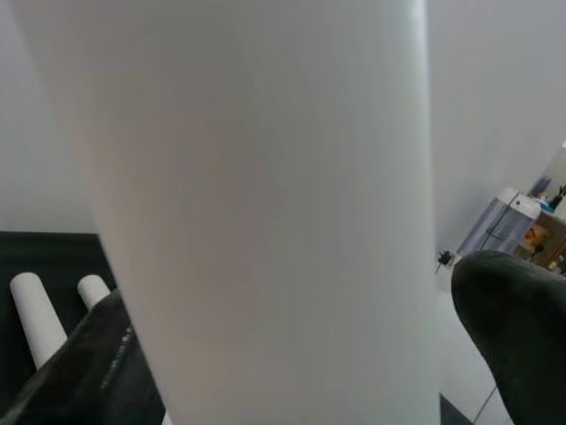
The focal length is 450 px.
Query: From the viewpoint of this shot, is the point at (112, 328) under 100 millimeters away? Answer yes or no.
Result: Yes.
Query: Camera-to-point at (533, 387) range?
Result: 71 millimeters.
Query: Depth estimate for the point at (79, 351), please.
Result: 64 millimeters.
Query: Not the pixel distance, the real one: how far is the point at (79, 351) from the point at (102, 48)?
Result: 42 millimeters.
